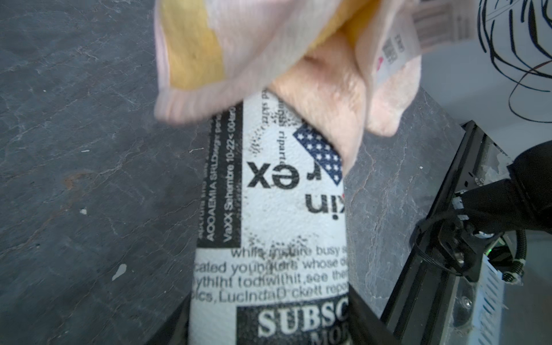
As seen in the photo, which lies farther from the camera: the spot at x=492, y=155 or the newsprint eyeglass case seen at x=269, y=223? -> the spot at x=492, y=155
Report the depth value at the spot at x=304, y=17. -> 6.4 cm
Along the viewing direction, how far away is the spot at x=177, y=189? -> 18.5 cm
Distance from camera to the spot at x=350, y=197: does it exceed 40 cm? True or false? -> false
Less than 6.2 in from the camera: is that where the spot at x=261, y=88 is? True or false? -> true
